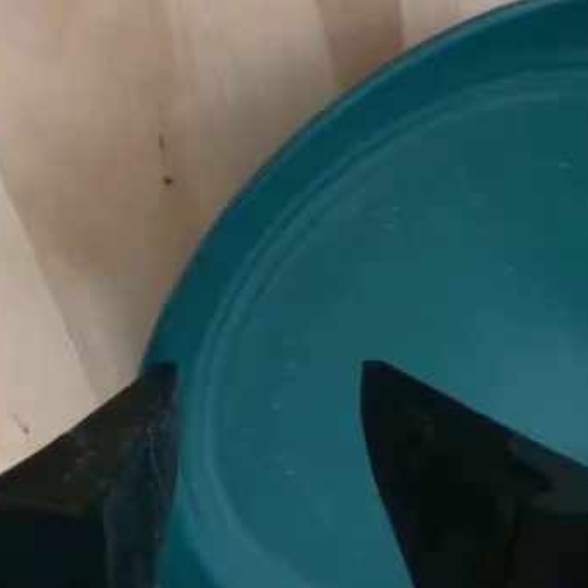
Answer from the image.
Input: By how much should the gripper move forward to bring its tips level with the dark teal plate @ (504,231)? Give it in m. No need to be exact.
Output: 0.04 m
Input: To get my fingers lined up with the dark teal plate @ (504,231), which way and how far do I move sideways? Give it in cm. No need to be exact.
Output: Right by 6 cm
